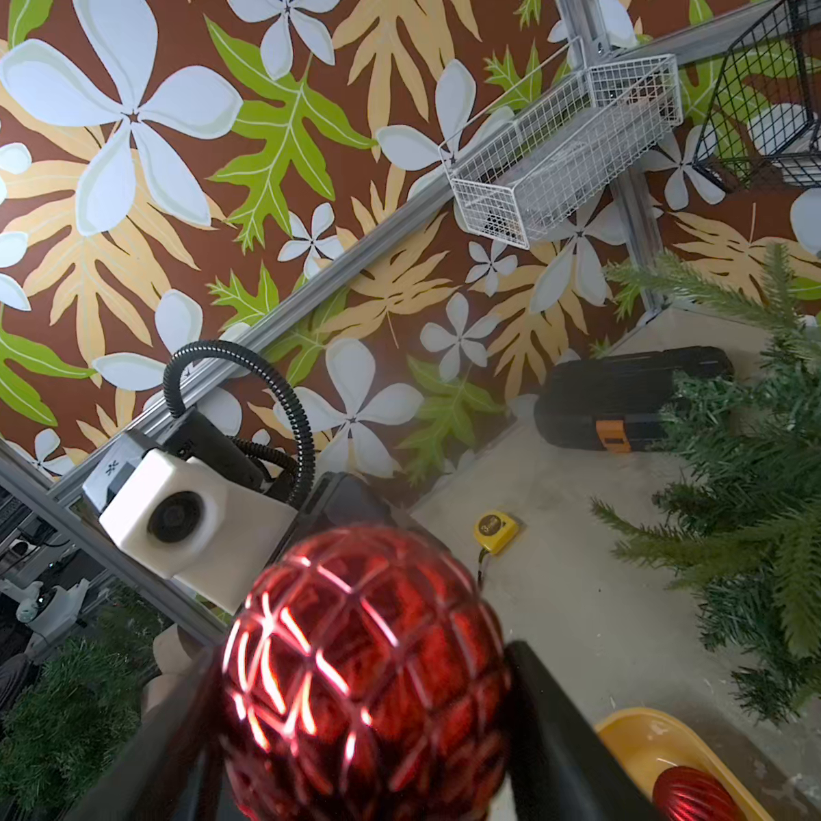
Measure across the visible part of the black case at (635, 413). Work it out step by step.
True size ~ 14.3 cm
Edge pixels: (628, 354), (640, 449)
Size in the image = sqrt((640 - 628)**2 + (449 - 354)**2) = 96 px
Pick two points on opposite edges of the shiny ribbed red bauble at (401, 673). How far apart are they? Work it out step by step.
True size ~ 4.9 cm
Edge pixels: (222, 675), (508, 672)
Size in the image = sqrt((508 - 222)**2 + (675 - 672)**2) = 286 px
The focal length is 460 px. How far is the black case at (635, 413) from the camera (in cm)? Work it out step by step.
Depth = focal length * true size / size in the image = 460 * 14.3 / 96 = 68.5 cm
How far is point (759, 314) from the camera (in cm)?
27.3
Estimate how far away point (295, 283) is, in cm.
69.1
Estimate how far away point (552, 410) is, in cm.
72.3
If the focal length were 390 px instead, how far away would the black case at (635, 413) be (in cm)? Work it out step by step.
Depth = focal length * true size / size in the image = 390 * 14.3 / 96 = 58.1 cm
